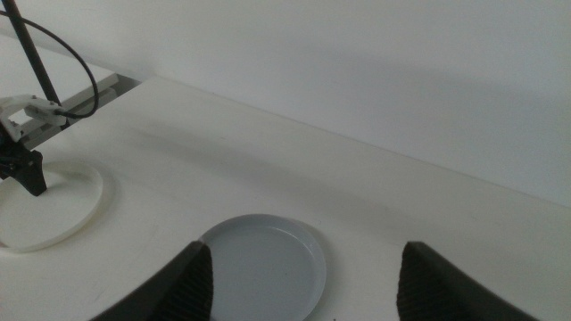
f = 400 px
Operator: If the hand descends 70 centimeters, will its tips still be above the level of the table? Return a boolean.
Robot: False.
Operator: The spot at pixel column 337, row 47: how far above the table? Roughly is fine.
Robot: About 17 centimeters.
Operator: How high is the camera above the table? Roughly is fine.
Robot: About 45 centimeters.
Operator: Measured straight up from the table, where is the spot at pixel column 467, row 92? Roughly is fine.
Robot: About 15 centimeters.
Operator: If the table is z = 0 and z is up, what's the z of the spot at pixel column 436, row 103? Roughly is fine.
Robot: About 12 centimeters.
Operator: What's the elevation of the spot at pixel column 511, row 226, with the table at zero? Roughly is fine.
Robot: About 0 centimeters.
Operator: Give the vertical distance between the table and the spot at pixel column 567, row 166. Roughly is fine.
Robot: About 7 centimeters.
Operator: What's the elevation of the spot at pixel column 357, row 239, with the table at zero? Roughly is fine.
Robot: About 0 centimeters.
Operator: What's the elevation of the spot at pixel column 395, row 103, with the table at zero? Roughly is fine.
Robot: About 10 centimeters.
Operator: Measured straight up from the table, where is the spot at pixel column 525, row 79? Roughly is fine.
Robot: About 18 centimeters.
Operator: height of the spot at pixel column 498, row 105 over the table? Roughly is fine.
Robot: About 14 centimeters.
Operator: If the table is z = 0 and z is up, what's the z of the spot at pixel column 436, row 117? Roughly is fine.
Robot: About 9 centimeters.
